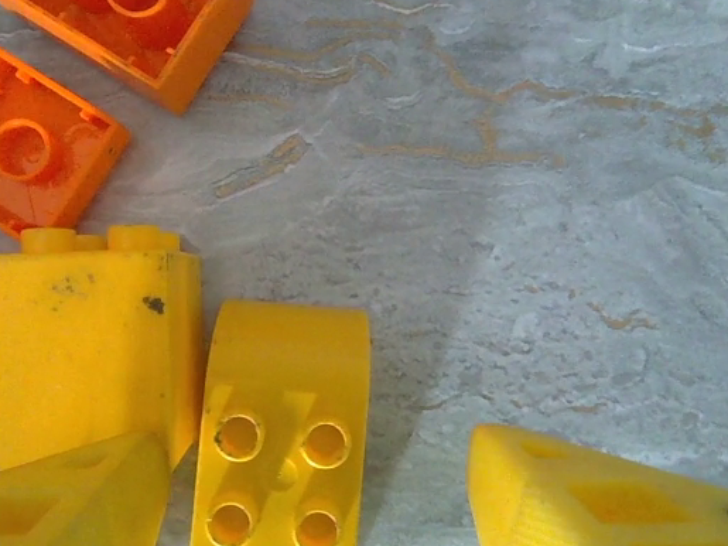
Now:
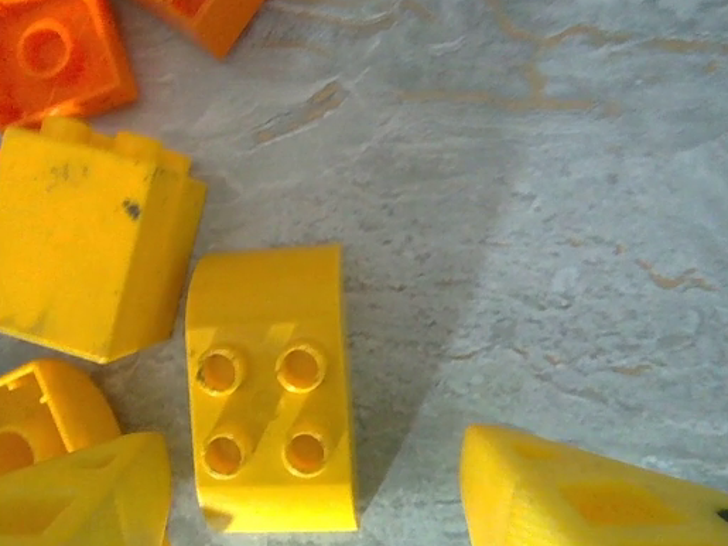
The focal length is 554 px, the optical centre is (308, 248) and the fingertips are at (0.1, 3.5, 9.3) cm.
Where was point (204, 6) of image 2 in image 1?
[167, 67]
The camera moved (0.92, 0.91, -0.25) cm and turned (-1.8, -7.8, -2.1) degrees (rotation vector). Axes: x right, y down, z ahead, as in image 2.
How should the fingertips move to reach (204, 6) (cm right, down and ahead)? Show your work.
In image 1: (167, 67)
Lens distortion: small
Corrected for the turn = (167, 67) rotated by (1.8, 7.8, 2.1) degrees = (251, 49)
Disparity in x = 251 − 204 = 47 px
Pixels from centre = 251 − 308 = -57 px
Depth = (focal length × move right − pixels from centre × move ahead) ÷ disparity = (554 × 0.92 − (-57) × (-0.25)) ÷ 47 = (509.68 − 14.25) ÷ 47 = 495.43 ÷ 47 = 10.5 cm
Right of the camera = (x − centre x) × depth ÷ focal length = (204 − 308) × 10.5 ÷ 554 = -2.0 cm
Down from the camera = (y − centre y) × depth ÷ focal length = (6 − 248) × 10.5 ÷ 554 = -4.6 cm
Offset = (right, down, depth) − fingertips = (-2.0, -4.6, 10.5) − (0.1, 3.5, 9.3) = (-2.1, -8.1, 1.2) cm
If I closed now, would that point be between the fingertips? no
